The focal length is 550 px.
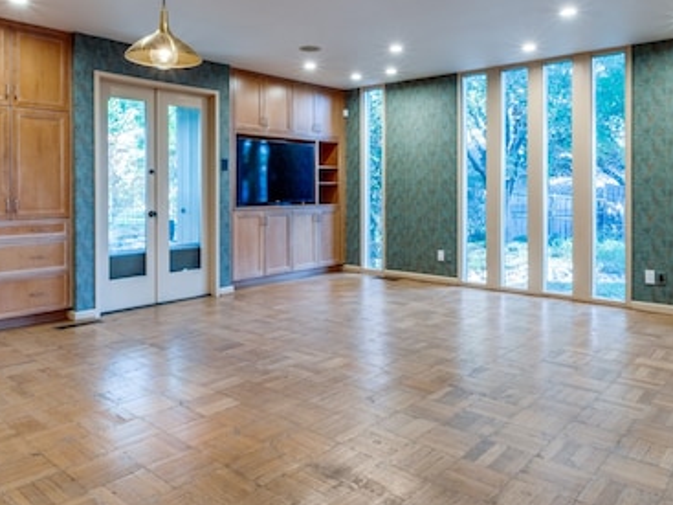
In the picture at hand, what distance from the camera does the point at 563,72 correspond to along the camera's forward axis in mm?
5661

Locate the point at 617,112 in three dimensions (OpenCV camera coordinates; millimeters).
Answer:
(2765, -1390, 5359)

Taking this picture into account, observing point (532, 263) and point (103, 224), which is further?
point (532, 263)

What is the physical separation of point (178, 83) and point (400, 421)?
4.14 m

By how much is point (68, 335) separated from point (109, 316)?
64 cm

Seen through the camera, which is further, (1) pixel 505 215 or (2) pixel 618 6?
(1) pixel 505 215

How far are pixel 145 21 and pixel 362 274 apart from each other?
4.28 metres

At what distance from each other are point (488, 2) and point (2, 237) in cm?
426

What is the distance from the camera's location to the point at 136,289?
5.44 meters

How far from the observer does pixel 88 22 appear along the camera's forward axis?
4.37 meters

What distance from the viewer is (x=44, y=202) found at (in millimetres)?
4683

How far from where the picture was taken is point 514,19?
4.34 m

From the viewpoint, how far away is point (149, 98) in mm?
5359

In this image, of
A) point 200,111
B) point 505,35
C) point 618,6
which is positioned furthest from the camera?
point 200,111

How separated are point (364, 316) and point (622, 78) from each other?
3425mm

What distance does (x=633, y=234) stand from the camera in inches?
210

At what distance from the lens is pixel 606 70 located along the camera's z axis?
17.7ft

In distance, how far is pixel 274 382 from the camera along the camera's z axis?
3.39 meters

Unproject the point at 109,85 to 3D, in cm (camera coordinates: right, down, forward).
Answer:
(-216, -159, 504)

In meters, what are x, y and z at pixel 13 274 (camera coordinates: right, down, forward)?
(-2.67, 0.17, 4.55)

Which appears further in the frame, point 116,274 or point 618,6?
point 116,274

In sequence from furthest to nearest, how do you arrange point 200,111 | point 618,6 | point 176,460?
1. point 200,111
2. point 618,6
3. point 176,460

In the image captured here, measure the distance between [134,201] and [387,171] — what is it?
3.35 meters
